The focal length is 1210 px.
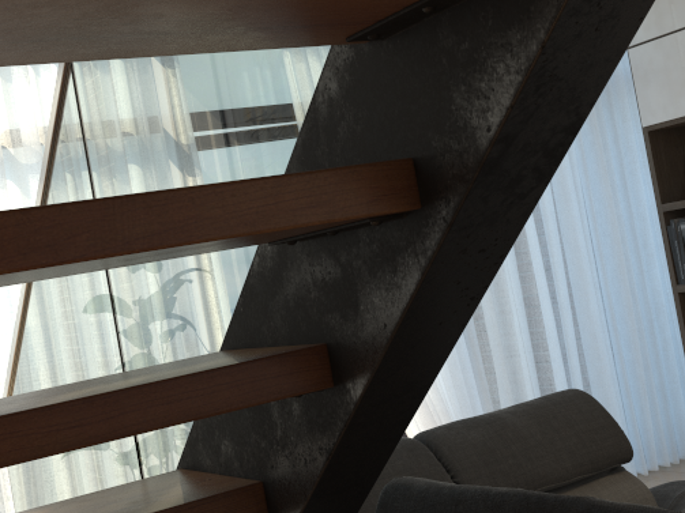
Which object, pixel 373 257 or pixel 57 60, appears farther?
pixel 373 257

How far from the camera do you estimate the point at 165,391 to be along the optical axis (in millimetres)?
1294

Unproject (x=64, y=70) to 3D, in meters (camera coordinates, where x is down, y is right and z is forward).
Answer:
(-0.34, -0.50, 2.22)

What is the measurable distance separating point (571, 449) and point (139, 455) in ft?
6.01

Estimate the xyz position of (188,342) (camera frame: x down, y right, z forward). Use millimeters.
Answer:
(130, -233, 1895)

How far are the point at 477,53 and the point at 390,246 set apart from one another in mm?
259

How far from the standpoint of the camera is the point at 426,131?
1135mm

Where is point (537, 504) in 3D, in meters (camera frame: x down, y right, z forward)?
(0.29, 0.23, 1.43)

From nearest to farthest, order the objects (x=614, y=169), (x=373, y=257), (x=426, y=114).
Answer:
(x=426, y=114) < (x=373, y=257) < (x=614, y=169)

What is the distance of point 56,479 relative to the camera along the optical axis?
2.72m

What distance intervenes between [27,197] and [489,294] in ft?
6.84

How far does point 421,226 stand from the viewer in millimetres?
1169

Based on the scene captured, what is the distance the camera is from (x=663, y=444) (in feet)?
19.5

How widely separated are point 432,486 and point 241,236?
70cm

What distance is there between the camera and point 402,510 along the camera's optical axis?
5.55 ft

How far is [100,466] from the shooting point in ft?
7.92

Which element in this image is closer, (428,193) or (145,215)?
(145,215)

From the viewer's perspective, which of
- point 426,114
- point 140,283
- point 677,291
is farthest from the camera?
point 677,291

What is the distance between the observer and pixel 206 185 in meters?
1.06

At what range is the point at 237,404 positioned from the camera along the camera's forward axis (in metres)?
1.33

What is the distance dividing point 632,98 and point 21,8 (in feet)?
18.1

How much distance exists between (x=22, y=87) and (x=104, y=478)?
8.50 feet
